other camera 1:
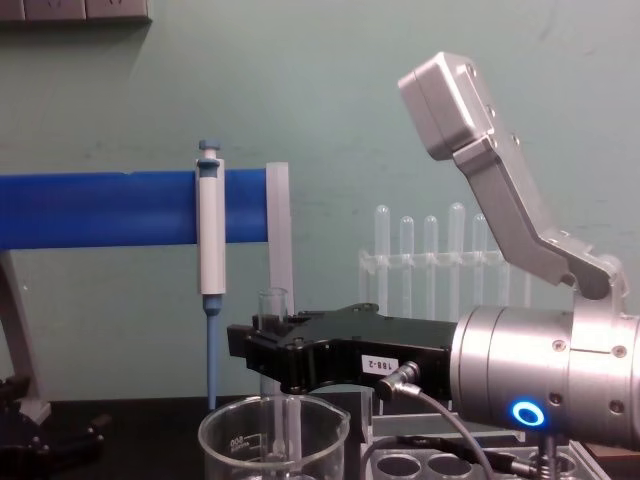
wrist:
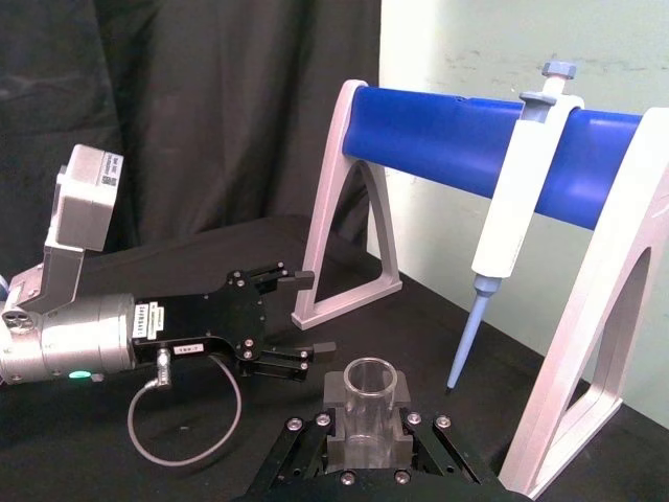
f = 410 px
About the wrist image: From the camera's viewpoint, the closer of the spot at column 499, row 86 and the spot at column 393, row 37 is the spot at column 499, row 86.
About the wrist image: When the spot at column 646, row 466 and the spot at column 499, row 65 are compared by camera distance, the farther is the spot at column 499, row 65.
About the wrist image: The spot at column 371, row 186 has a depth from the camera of 49 cm.
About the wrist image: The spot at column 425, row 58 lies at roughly 84 cm from the camera.
